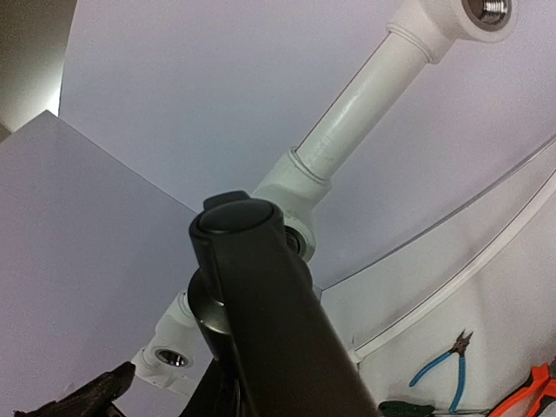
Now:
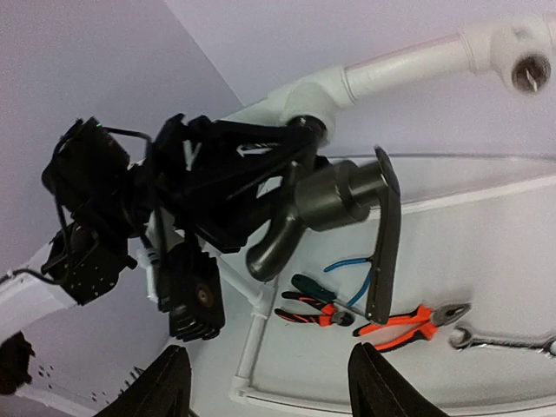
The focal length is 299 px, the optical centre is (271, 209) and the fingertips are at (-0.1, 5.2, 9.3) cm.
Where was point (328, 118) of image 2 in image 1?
[298, 220]
